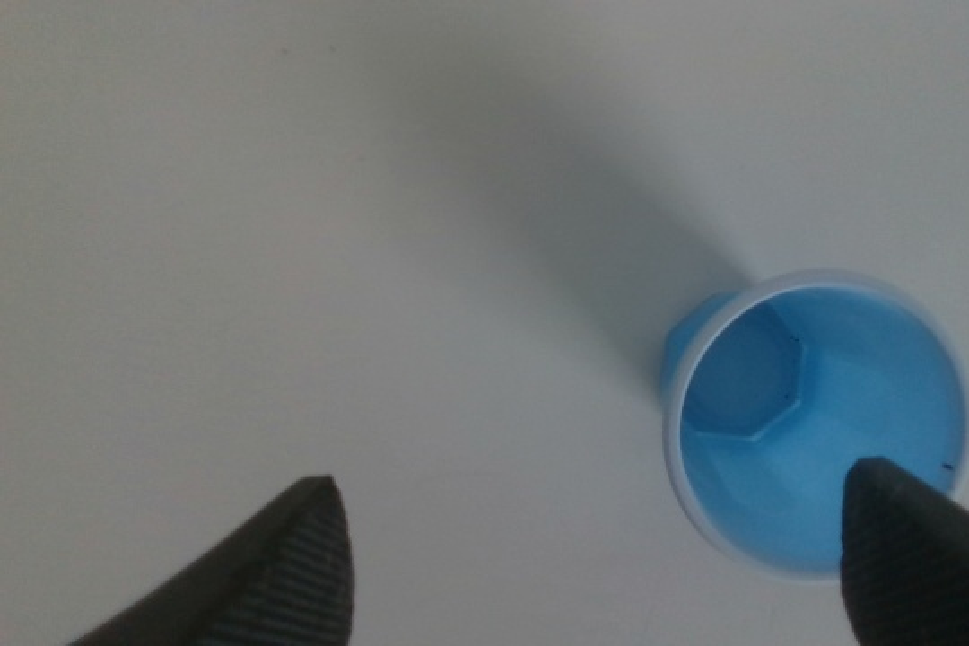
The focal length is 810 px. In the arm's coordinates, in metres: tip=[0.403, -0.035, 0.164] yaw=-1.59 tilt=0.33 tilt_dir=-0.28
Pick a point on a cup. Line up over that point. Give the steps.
Cup: at (817, 419)
Where the gripper would land: (555, 389)
Error right in the image ≈ 0.075 m
Error up in the image ≈ -0.010 m
Image right, in the arm's axes = (cos(yaw), sin(yaw)) = (cos(-1.59), sin(-1.59)) = (-0.019, -1.000)
Image up, in the arm's axes = (-sin(yaw), cos(yaw)) = (1.000, -0.019)
Move = error right × image right + error up × image up = 0.075 × (-0.019, -1.000) + (-0.010) × (1.000, -0.019) = (-0.011, -0.075) m
New position = tip + move = (0.403, -0.035) + (-0.011, -0.075) = (0.392, -0.110) m
Length of the move = √((-0.011)² + (-0.075)²) = 0.076 m
Already lined up (within 0.02 m)? 0.076 ≥ 0.02, so no
